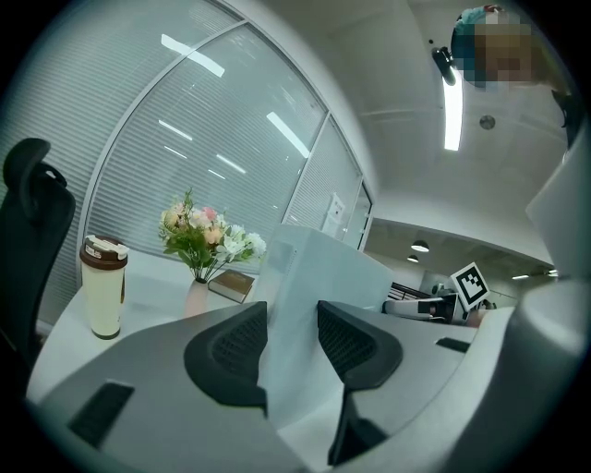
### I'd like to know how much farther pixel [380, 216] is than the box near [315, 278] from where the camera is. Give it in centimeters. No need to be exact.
254

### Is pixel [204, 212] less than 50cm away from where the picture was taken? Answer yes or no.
yes

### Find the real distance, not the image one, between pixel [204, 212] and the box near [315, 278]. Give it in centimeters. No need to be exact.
32

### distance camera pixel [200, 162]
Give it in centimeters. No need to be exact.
59

